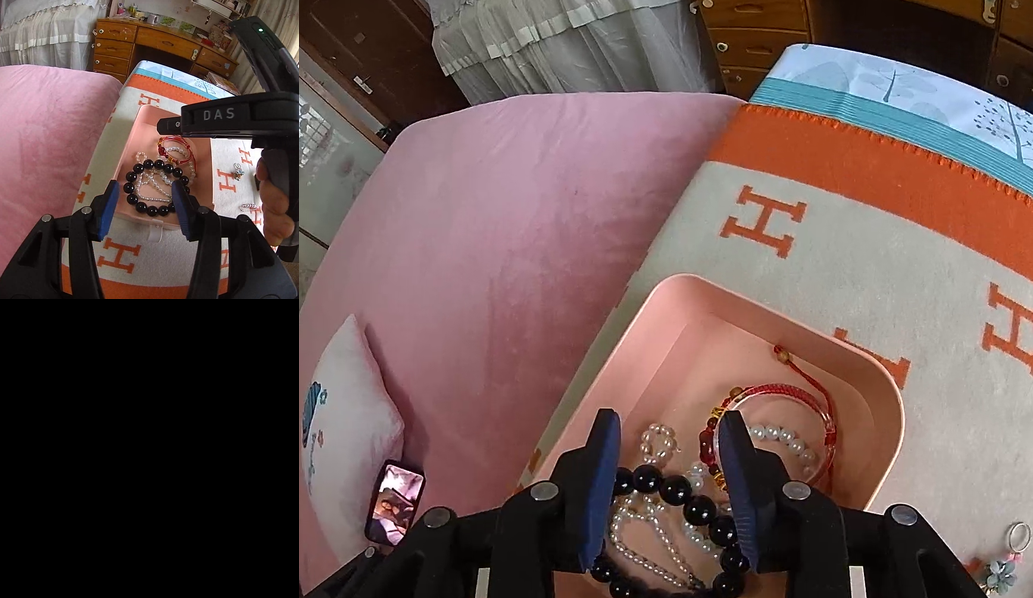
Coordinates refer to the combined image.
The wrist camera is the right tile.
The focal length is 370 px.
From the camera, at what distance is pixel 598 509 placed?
77 mm

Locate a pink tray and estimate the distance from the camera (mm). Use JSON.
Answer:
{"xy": [647, 312], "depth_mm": 175}

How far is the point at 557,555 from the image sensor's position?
0.061 meters

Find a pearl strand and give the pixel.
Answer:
[778, 437]

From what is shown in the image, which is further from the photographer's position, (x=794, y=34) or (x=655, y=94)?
(x=794, y=34)

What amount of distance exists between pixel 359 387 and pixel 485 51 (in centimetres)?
167.0

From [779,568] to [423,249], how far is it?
82.2 centimetres

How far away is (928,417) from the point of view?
0.479 feet

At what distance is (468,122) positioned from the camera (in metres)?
0.865

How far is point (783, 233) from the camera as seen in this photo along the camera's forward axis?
0.725 feet

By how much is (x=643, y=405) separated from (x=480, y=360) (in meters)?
0.348

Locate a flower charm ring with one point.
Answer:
[1007,565]

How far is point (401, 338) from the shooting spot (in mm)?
564

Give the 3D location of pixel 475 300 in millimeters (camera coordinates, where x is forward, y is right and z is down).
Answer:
(500, -286, -4)

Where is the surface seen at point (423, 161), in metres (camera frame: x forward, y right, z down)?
(0.906, -0.757, -0.451)

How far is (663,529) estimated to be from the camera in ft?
0.509

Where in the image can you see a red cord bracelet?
(796, 394)

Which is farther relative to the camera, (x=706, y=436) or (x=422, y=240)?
(x=422, y=240)

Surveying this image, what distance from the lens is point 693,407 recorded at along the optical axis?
182 millimetres

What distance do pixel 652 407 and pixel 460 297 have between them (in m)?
0.467

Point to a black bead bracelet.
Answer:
[700,512]
